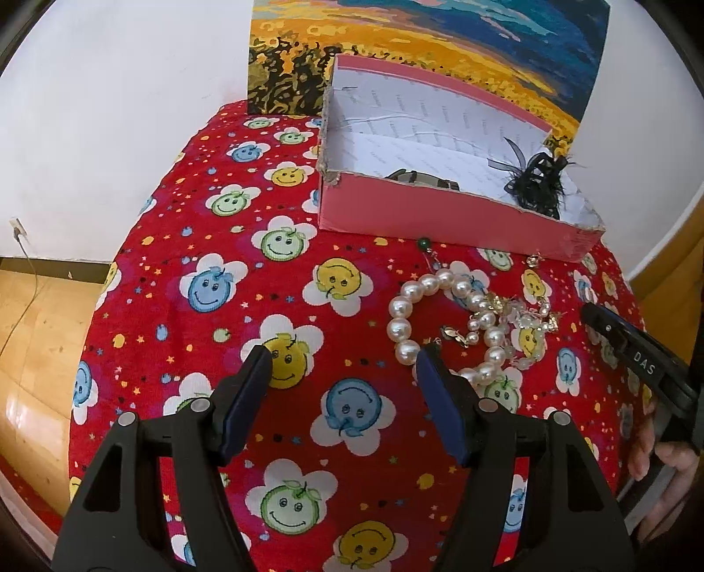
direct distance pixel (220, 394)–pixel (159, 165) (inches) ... 19.5
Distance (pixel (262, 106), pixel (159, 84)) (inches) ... 7.7
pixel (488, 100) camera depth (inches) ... 8.8
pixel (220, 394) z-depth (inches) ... 3.1
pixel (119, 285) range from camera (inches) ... 5.2
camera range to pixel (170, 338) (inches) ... 4.9
